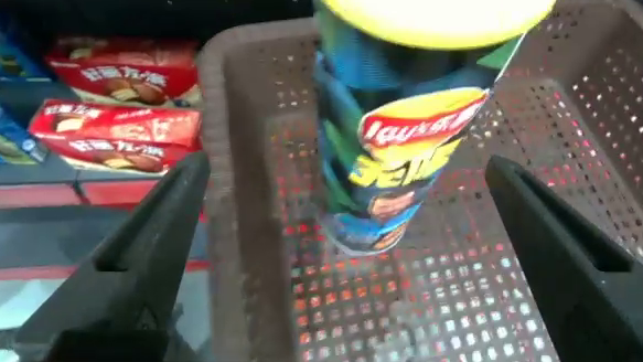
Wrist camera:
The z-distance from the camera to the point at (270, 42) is 285 mm.
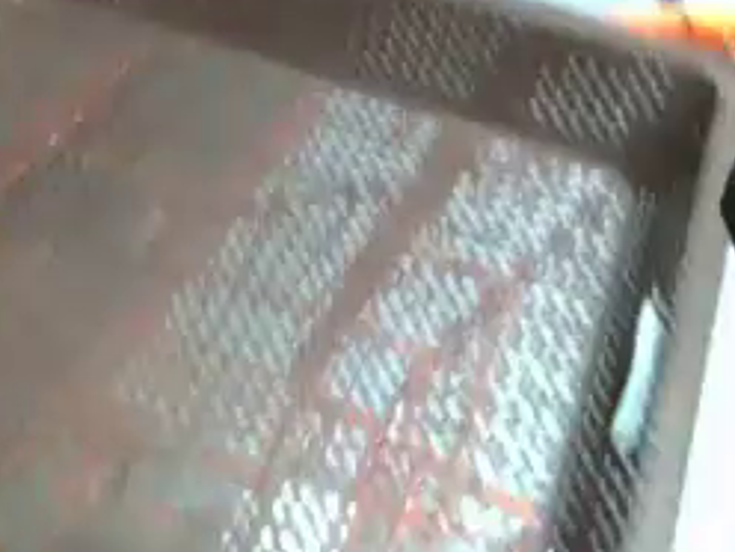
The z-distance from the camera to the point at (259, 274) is 507 mm.
